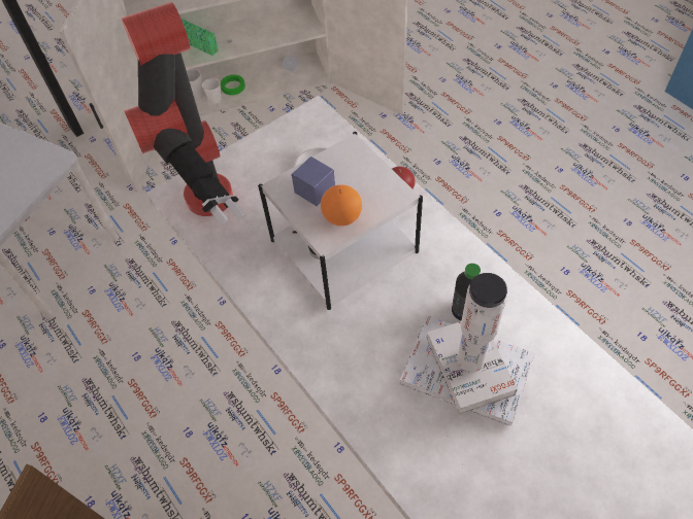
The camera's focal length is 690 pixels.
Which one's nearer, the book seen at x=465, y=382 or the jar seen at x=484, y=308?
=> the jar
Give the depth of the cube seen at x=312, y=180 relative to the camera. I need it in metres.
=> around 1.4 m
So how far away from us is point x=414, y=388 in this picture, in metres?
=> around 1.4 m
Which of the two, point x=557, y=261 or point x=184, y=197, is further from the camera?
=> point x=557, y=261
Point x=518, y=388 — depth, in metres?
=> around 1.3 m
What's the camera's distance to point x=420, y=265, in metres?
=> around 1.5 m
